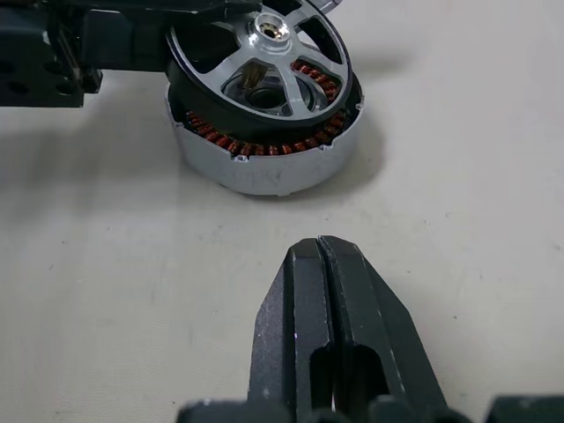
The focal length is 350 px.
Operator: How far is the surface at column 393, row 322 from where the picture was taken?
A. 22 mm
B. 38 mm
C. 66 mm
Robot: C
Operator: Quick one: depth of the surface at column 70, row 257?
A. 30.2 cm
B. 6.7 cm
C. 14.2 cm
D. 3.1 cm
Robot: C
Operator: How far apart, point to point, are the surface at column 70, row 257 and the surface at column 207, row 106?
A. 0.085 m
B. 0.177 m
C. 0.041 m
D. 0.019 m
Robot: A
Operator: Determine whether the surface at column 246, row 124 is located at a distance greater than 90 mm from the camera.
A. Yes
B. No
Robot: A
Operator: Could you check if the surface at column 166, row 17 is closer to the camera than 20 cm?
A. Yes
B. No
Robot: A
